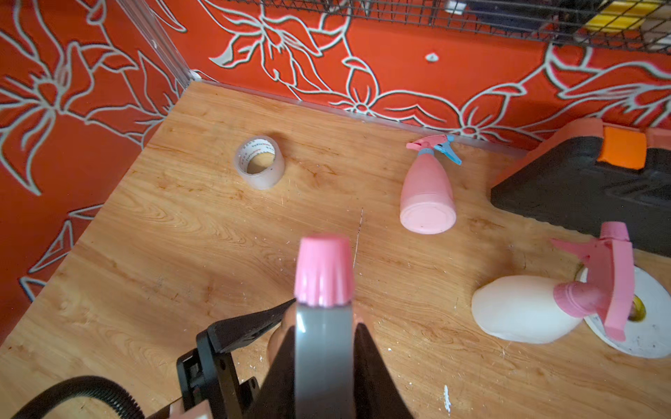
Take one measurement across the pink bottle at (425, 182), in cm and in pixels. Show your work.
True size ≈ 7.1 cm
Edges: (404, 181), (450, 185)
Size in pixels = √((450 − 404)² + (185 − 181)²) = 46 px
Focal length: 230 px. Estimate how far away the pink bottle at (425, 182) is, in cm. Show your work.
Depth = focal length × true size ÷ size in pixels = 230 × 7.1 ÷ 46 = 35.5 cm
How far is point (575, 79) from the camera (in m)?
0.350
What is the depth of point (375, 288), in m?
0.394
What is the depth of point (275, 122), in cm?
55.2
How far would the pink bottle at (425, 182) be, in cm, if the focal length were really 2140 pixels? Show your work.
Depth = focal length × true size ÷ size in pixels = 2140 × 7.1 ÷ 46 = 330.3 cm
